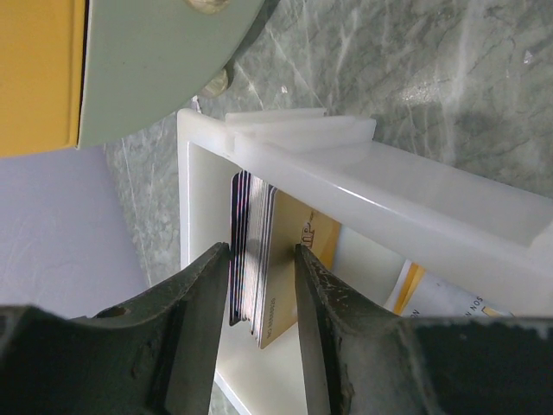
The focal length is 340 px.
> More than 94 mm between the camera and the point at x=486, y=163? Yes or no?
Yes
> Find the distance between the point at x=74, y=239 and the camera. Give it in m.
0.454 m
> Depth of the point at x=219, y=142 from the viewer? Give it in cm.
10.8 cm
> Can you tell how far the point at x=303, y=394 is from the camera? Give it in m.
0.147 m
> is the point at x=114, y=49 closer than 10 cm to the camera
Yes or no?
No
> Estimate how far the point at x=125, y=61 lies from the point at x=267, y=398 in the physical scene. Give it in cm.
16.1 cm
